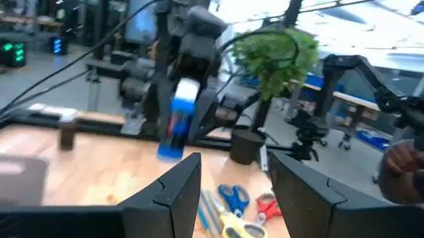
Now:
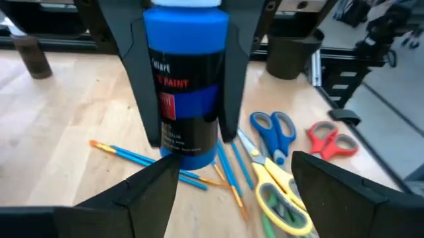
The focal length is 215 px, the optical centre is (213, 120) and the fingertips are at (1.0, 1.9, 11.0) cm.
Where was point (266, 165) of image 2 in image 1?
[229, 217]
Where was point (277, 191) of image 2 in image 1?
[236, 232]
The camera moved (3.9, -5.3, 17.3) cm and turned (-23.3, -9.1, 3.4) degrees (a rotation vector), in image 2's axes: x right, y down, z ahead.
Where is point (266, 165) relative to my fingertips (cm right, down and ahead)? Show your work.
Same point in image 1: (229, 217)
Lens distortion: small
Corrected for the turn = (229, 217) rotated by (23.3, 9.1, -3.4) degrees = (264, 123)
Shift in y = 123 - 165 = -42 px
Pixels from centre = 123 - 120 = 3 px
Depth = (focal length * move down - pixels from centre * move ahead) / shift = (215 * (-5.3) - 3 * 17.3) / (-42) = (-1139.5 - 51.9) / (-42) = -1191.4 / (-42) = 28.4 cm
Right of the camera = (x - centre x) * depth / focal length = (266 - 213) * 28.4 / 215 = 7.0 cm
Down from the camera = (y - centre y) * depth / focal length = (165 - 120) * 28.4 / 215 = 5.9 cm
From the fingertips = (right, down, depth) - fingertips = (7.0, 5.9, 28.4) - (1.0, 1.9, 11.0) = (6.0, 4.0, 17.4) cm
Would the fingertips close on that exact spot? no
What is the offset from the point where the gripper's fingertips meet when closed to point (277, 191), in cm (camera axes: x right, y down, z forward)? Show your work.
Same point in image 1: (236, 232)
Lens distortion: small
Corrected for the turn = (236, 232) rotated by (23.3, 9.1, -3.4) degrees = (271, 135)
Shift in y = 135 - 191 = -56 px
Pixels from centre = 135 - 120 = 15 px
Depth = (focal length * move down - pixels from centre * move ahead) / shift = (215 * (-5.3) - 15 * 17.3) / (-56) = (-1139.5 - 259.5) / (-56) = -1399 / (-56) = 25.0 cm
Right of the camera = (x - centre x) * depth / focal length = (277 - 213) * 25.0 / 215 = 7.4 cm
Down from the camera = (y - centre y) * depth / focal length = (191 - 120) * 25.0 / 215 = 8.3 cm
From the fingertips = (right, down, depth) - fingertips = (7.4, 8.3, 25.0) - (1.0, 1.9, 11.0) = (6.4, 6.4, 14.0) cm
Would the fingertips close on that exact spot? no
